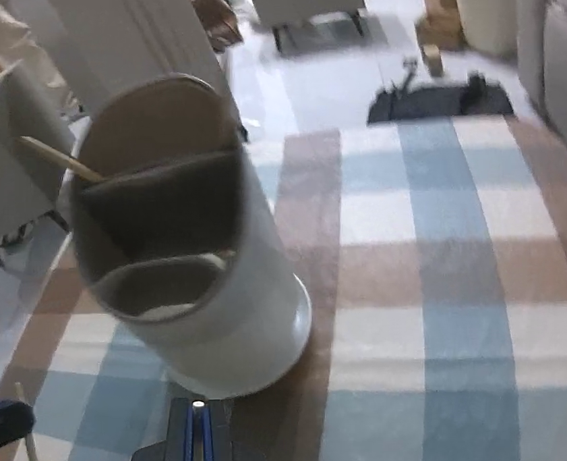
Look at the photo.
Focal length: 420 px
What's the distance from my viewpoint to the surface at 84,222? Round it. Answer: 9 inches
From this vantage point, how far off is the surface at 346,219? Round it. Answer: 14 inches
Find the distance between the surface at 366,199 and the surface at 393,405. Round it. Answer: 7 inches
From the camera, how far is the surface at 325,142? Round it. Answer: 18 inches
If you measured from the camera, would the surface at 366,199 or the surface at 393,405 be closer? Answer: the surface at 393,405
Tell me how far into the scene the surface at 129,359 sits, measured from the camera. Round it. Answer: 12 inches
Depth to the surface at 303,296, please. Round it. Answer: 11 inches
